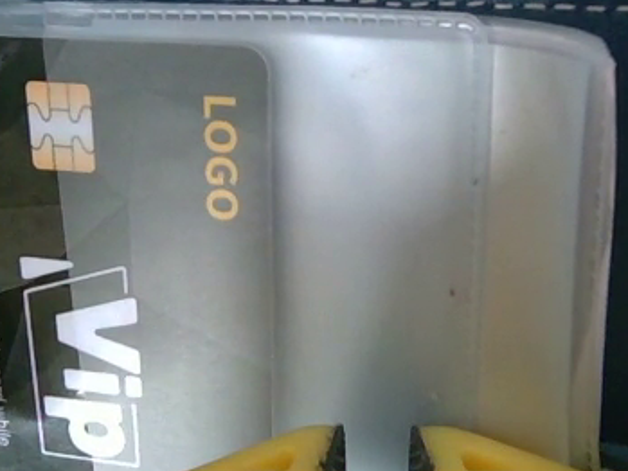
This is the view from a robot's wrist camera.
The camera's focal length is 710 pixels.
(1) how far away is pixel column 24, row 153 from the camera in this shot
Reply in plain English.
Solution: I'd estimate 9.5 centimetres.
(2) How far is pixel column 447, row 293 from me, looking through this camera? Reply in plain English.
Solution: It's about 7.9 centimetres away.
(3) How far away does pixel column 231, row 209 sit from the point where this was shot? Reply in plain English.
Solution: Its depth is about 8.6 centimetres.
(4) Range to pixel column 353, row 304? Reply in plain English.
Solution: Estimated at 8.4 centimetres.
